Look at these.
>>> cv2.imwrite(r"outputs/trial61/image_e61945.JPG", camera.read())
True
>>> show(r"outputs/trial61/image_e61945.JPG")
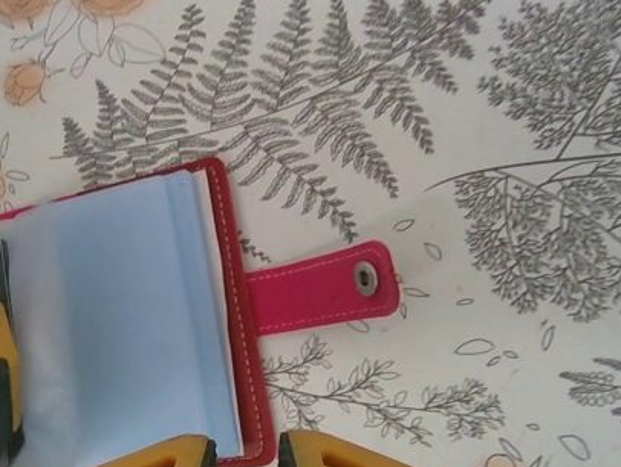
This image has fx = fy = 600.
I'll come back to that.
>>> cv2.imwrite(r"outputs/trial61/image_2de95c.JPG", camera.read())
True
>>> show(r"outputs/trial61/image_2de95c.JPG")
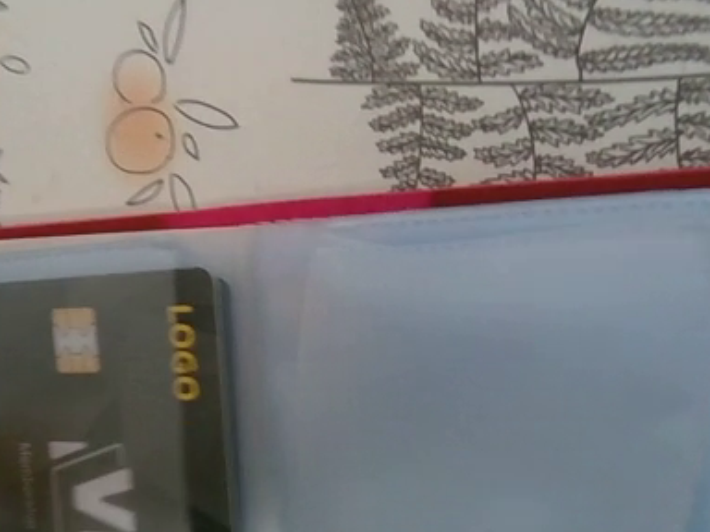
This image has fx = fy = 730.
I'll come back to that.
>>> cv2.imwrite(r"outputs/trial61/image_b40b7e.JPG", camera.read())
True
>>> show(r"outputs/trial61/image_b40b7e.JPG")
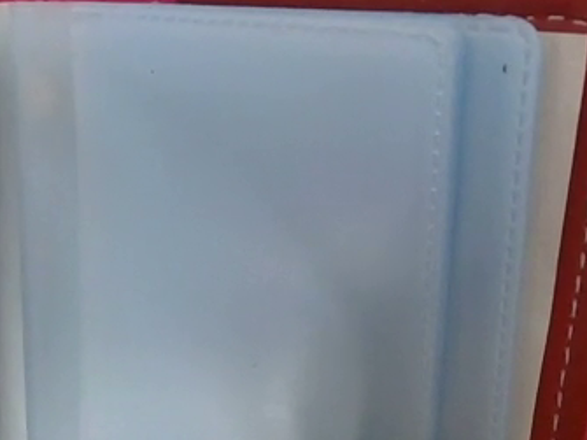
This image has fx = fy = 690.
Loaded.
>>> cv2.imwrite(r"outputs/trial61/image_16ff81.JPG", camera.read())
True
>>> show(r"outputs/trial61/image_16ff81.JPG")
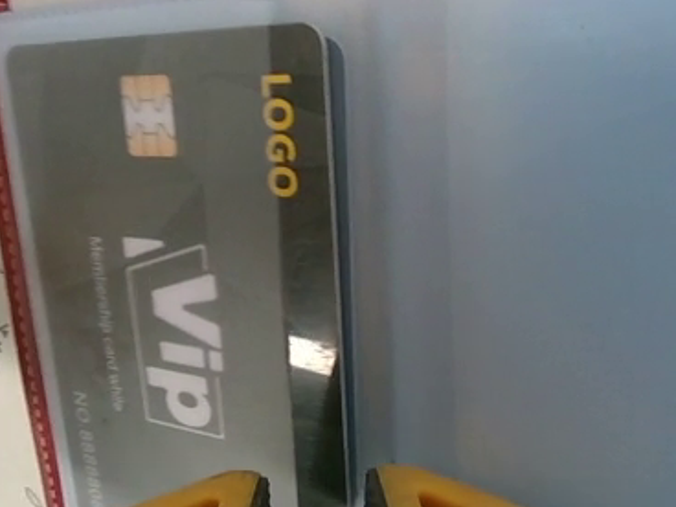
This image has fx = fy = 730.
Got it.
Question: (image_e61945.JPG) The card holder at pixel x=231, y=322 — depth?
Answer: 0.201 m

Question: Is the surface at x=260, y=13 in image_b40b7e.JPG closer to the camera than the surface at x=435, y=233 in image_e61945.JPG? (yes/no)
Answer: Yes

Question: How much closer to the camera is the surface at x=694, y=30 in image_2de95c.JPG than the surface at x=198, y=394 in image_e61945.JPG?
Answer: 0.097 m

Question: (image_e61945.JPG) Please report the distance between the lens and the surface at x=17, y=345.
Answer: 0.208 m

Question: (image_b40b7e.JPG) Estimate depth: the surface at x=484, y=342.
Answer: 0.085 m

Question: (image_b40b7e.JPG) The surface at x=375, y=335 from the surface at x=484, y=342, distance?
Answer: 0.014 m

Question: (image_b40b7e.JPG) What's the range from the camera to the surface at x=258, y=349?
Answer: 0.096 m

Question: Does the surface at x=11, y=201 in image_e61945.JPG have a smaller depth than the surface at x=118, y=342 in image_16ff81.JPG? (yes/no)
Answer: No

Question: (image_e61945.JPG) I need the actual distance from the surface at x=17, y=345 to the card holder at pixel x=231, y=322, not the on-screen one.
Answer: 0.081 m

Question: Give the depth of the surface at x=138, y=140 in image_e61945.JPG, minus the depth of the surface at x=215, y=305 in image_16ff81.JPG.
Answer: 0.119 m

